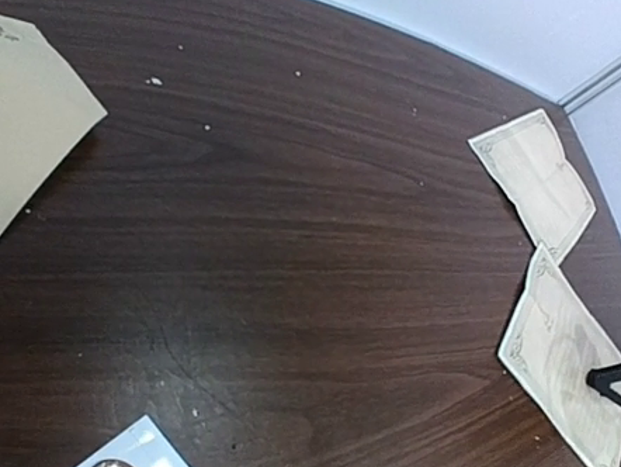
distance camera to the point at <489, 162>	20.8 in.
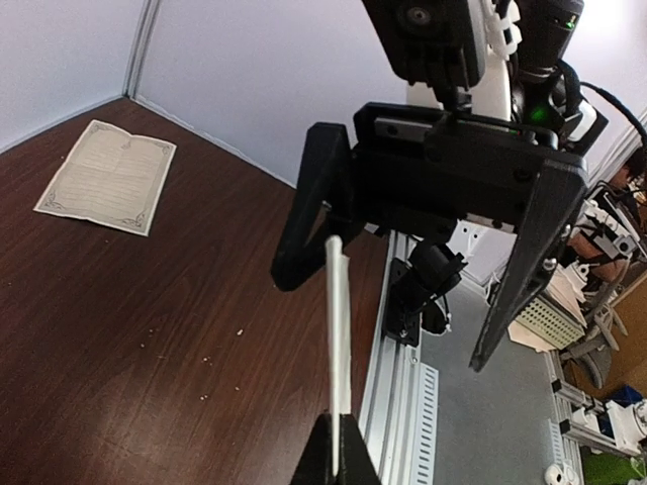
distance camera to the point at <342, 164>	6.2 in.
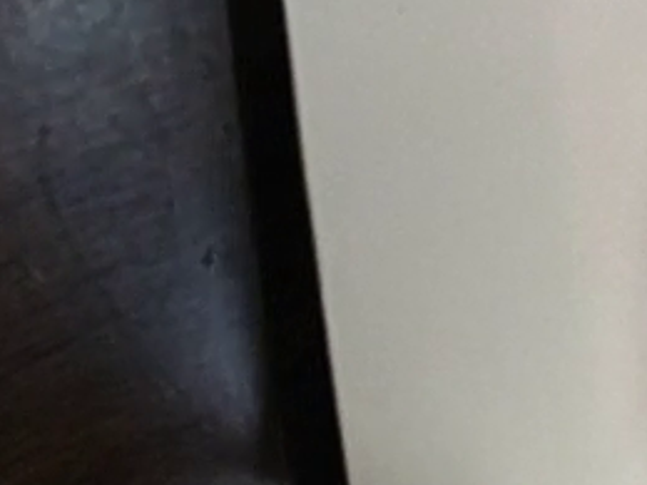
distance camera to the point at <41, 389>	3.3 in.
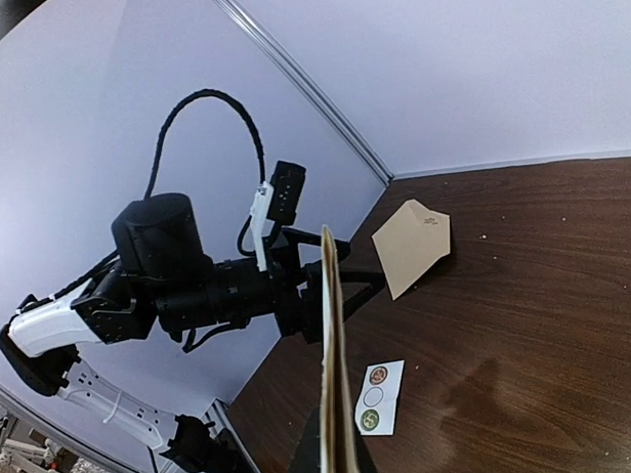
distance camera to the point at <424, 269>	22.0 in.
